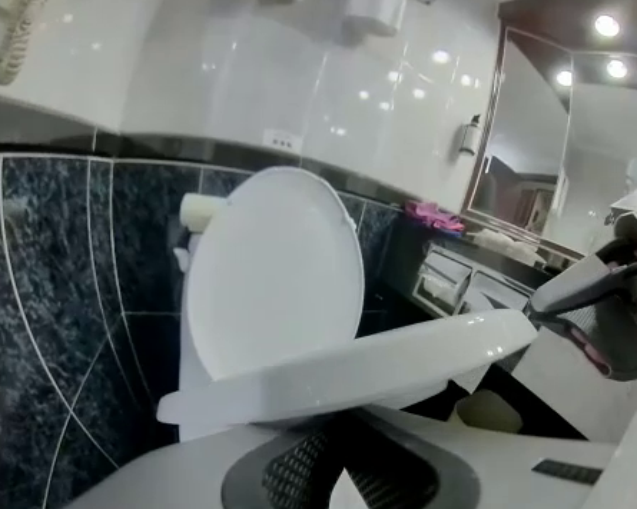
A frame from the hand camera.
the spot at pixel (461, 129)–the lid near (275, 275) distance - 0.880 meters
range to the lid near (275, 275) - 0.414 meters
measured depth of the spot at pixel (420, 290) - 0.586 meters
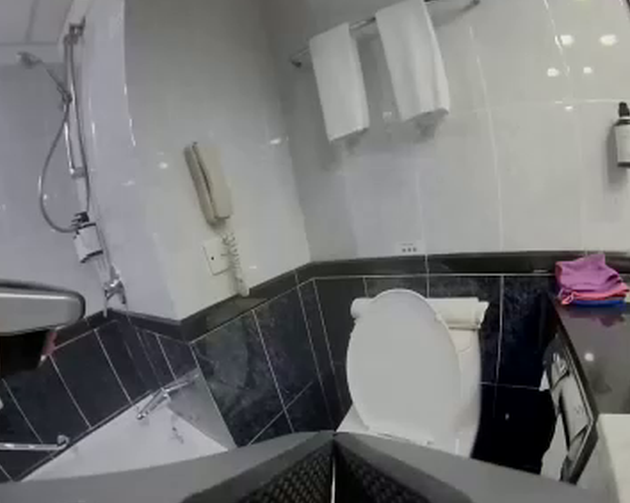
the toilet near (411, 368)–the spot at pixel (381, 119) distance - 0.762 meters
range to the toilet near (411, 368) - 0.674 meters
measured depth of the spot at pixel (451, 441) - 0.588 meters
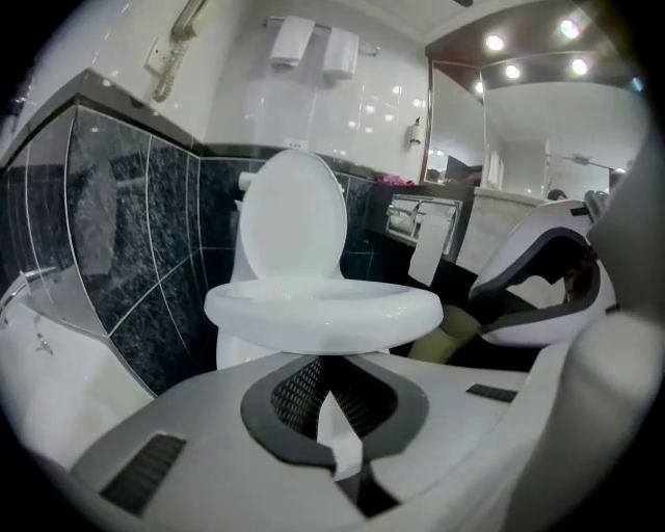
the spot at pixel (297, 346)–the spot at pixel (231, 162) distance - 0.771 meters
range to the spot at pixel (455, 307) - 0.650 meters
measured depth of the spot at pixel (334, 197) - 0.528 meters
